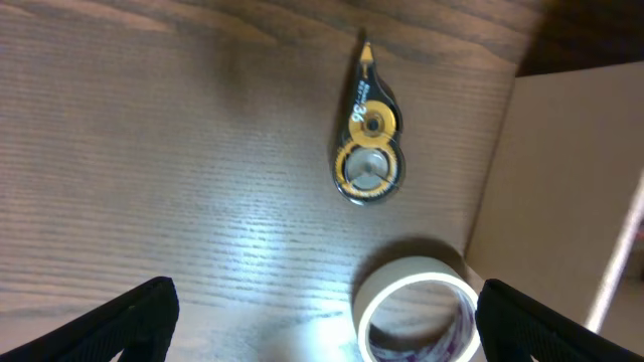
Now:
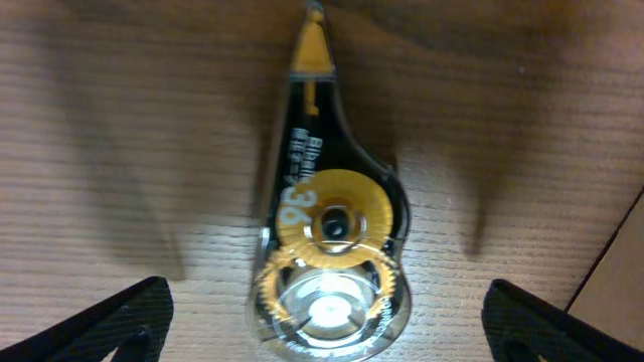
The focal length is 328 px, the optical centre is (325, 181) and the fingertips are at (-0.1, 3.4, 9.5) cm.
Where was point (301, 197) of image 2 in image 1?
[360, 109]
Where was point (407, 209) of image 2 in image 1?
[401, 121]
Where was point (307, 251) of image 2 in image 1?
[361, 137]
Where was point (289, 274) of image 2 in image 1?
[353, 149]
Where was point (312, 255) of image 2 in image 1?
[362, 139]
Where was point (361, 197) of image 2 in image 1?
[383, 114]
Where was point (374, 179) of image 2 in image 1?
[389, 106]
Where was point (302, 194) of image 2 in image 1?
[361, 108]
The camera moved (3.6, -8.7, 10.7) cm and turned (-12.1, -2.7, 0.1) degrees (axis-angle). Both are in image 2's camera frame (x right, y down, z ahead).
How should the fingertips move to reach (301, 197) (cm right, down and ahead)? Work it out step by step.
Match in image 1: (360, 109)
Lens distortion: small
Corrected for the turn = (360, 109) rotated by (12.1, 2.7, -0.1) degrees = (379, 31)
Parallax in y = 31 - 197 = -166 px
Pixels from centre = 31 - 181 = -150 px
Depth = (focal length · move down - pixels from centre · move ahead) / parallax = (328 · (-8.7) - (-150) · 10.7) / (-166) = (-2853.6 - (-1605)) / (-166) = -1248.6 / (-166) = 7.5 cm
Right of the camera = (x - centre x) · depth / focal length = (301 - 325) · 7.5 / 328 = -0.5 cm
Down from the camera = (y - centre y) · depth / focal length = (197 - 181) · 7.5 / 328 = 0.4 cm
From the fingertips = (right, down, depth) - fingertips = (-0.5, 0.4, 7.5) - (-0.1, 3.4, 9.5) = (-0.4, -3.0, -2.0) cm
Would closing now pinch that exact spot? no
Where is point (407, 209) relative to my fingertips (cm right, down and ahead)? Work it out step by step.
Match in image 1: (401, 121)
Lens distortion: small
Corrected for the turn = (401, 121) rotated by (12.1, 2.7, -0.1) degrees = (423, 44)
Parallax in y = 44 - 209 = -165 px
Pixels from centre = 44 - 181 = -137 px
Depth = (focal length · move down - pixels from centre · move ahead) / parallax = (328 · (-8.7) - (-137) · 10.7) / (-165) = (-2853.6 - (-1465.9)) / (-165) = -1387.7 / (-165) = 8.4 cm
Right of the camera = (x - centre x) · depth / focal length = (407 - 325) · 8.4 / 328 = 2.1 cm
Down from the camera = (y - centre y) · depth / focal length = (209 - 181) · 8.4 / 328 = 0.7 cm
From the fingertips = (right, down, depth) - fingertips = (2.1, 0.7, 8.4) - (-0.1, 3.4, 9.5) = (2.2, -2.7, -1.1) cm
Would closing now pinch that exact spot? no
